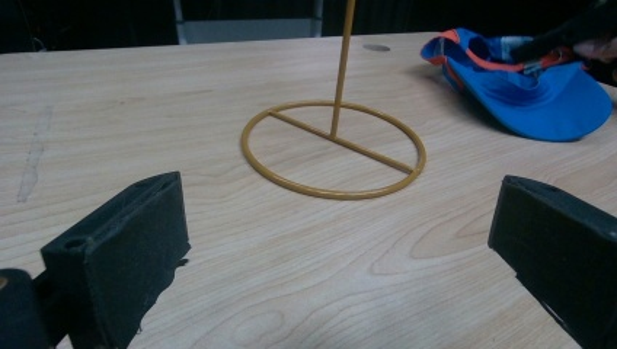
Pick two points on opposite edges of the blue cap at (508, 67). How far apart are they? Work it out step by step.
Physical span ≈ 20.6 cm
Edge pixels: (460, 29), (591, 132)
Span in pixels = √((591 - 460)² + (132 - 29)²) = 167 px
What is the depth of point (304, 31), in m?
1.816
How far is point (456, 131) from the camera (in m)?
0.314
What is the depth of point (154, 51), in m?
0.460
